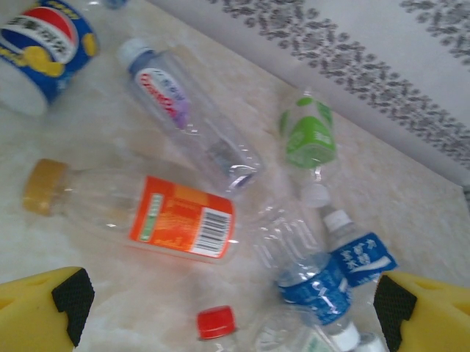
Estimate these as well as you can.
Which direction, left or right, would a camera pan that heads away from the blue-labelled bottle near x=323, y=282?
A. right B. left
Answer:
B
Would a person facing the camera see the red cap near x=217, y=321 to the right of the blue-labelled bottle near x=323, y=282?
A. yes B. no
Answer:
A
